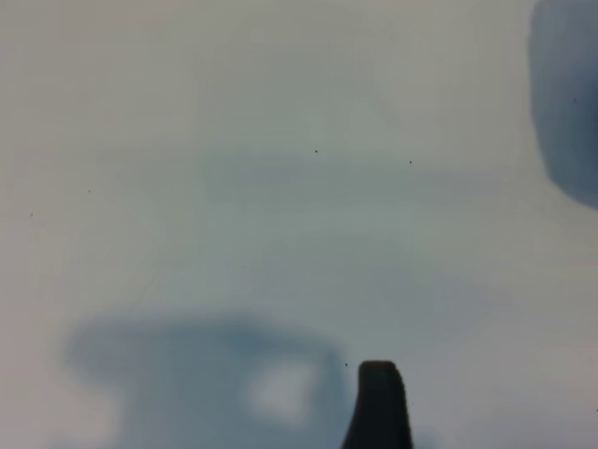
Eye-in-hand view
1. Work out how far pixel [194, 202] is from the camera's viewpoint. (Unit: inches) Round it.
11
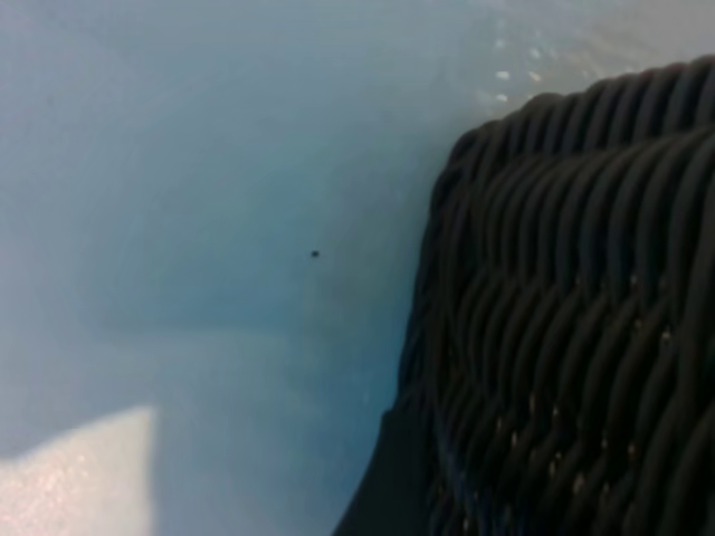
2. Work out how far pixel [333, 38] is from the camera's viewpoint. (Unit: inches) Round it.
5
